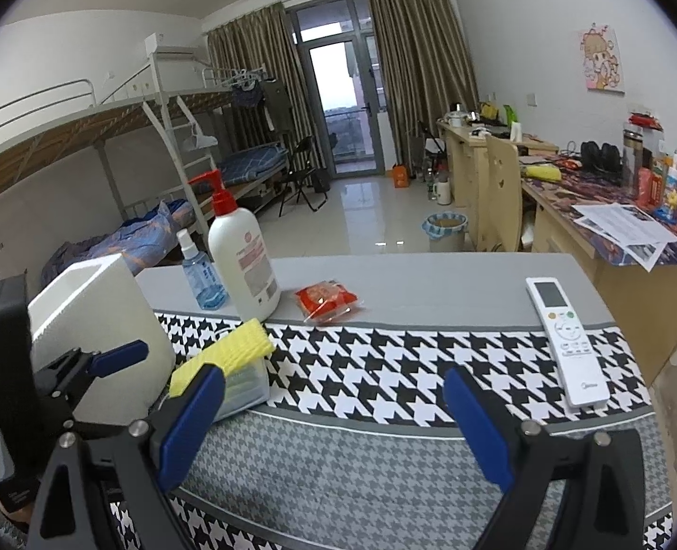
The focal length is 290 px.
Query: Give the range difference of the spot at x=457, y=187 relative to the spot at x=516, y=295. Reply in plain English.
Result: 196 centimetres, approximately.
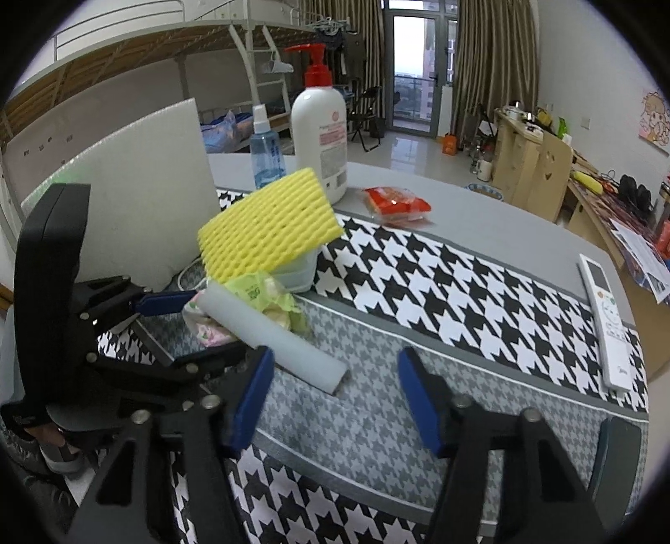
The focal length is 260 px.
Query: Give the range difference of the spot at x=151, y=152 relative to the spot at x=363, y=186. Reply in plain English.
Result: -19 centimetres, approximately.
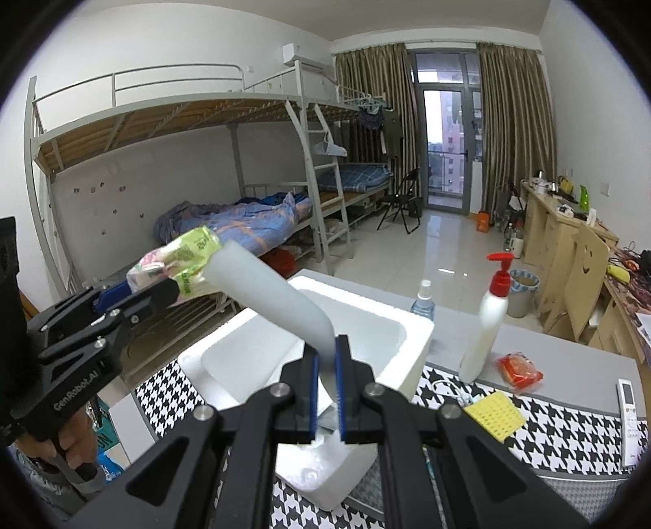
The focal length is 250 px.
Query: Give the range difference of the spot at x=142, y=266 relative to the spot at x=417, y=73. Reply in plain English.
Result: -247 centimetres, approximately.
